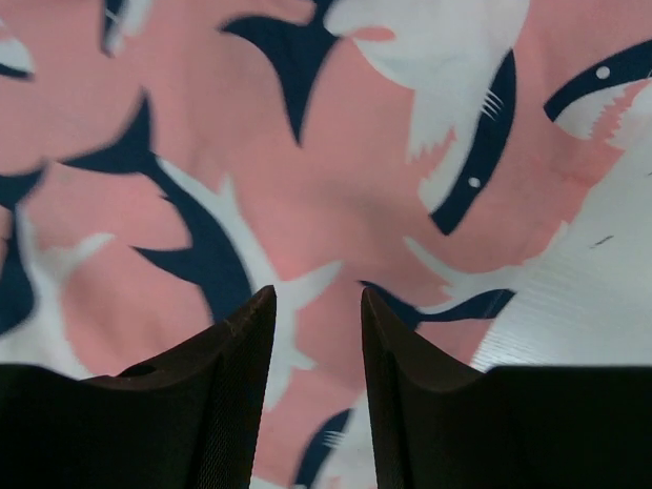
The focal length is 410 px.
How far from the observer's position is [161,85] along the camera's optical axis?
0.189 metres

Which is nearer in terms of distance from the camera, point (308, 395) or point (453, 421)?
point (453, 421)

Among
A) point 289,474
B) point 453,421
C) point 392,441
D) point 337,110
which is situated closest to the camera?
point 453,421

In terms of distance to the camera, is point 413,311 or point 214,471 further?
point 413,311

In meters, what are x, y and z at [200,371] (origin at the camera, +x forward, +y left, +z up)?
(0.076, 0.023, -0.023)

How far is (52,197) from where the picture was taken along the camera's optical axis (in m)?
0.211

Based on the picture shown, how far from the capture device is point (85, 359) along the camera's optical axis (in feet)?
0.784

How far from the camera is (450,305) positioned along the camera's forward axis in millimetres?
206

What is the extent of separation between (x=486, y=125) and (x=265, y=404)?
0.609 feet

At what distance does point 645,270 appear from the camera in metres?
0.190

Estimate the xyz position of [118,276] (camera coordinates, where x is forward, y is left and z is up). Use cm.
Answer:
(22.0, 11.0, -1.7)

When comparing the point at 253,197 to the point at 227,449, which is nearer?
the point at 227,449

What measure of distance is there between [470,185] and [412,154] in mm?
30

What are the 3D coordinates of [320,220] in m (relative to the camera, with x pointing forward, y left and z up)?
(0.200, 0.003, 0.012)

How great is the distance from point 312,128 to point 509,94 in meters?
0.087

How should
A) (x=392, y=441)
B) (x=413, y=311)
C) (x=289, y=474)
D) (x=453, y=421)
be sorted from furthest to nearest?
(x=289, y=474), (x=413, y=311), (x=392, y=441), (x=453, y=421)

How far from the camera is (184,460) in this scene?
0.208 ft

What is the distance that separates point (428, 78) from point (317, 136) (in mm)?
55

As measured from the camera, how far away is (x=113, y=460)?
0.049 meters

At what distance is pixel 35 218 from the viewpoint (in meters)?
0.215

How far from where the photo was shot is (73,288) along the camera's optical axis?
22.5cm
